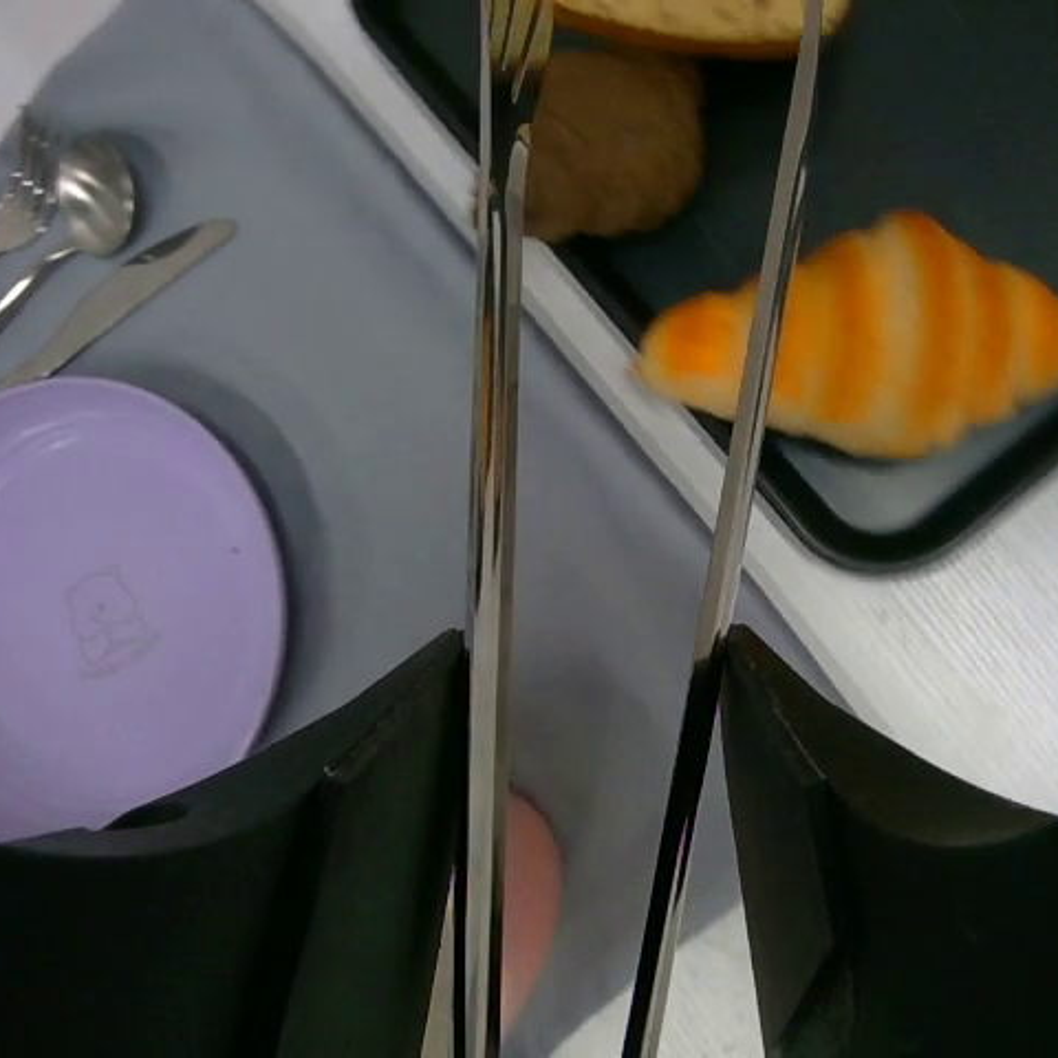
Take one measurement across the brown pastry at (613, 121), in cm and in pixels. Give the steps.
Physical span ≈ 6.1 cm
Opposite edges: (613, 51), (613, 234)
Apparent span = 234 - 51 = 183 px
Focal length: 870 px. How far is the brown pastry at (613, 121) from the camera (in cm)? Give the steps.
Distance = focal length · physical span / apparent span = 870 · 6.1 / 183 = 29.0 cm
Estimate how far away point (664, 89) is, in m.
0.30
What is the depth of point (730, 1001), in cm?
32.3
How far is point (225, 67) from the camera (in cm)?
36.9
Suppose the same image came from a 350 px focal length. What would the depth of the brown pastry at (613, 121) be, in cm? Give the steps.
Distance = focal length · physical span / apparent span = 350 · 6.1 / 183 = 11.7 cm
